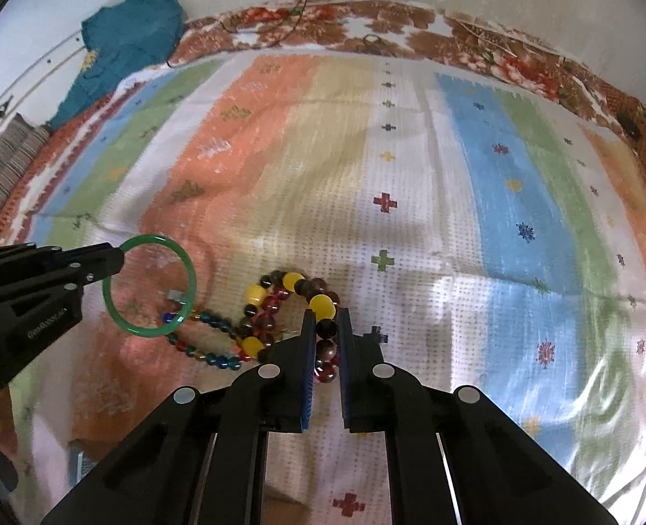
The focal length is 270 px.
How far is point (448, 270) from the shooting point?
0.595 ft

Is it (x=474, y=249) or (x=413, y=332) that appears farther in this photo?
(x=474, y=249)

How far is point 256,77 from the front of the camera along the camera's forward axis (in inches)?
13.37

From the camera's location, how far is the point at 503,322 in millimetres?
162

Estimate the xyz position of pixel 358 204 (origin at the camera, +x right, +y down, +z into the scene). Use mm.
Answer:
(29, -47, 216)

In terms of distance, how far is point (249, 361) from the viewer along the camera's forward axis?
0.551 feet

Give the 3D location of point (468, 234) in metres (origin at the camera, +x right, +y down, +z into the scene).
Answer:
(0.117, -0.022, 0.199)

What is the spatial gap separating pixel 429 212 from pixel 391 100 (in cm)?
18.6

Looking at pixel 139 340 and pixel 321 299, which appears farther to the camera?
pixel 139 340

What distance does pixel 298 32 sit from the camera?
43.9 cm

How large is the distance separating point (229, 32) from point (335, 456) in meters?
0.811

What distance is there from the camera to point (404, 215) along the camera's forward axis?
20.9 cm

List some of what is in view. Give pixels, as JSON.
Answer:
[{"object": "multicoloured bead strand", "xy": [210, 341]}]

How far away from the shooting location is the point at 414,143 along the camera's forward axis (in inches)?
9.95

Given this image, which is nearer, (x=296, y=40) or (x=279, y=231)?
(x=279, y=231)

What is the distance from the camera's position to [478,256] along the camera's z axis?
18.9 cm

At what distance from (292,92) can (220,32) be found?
0.461 metres

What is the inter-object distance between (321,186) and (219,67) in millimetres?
370
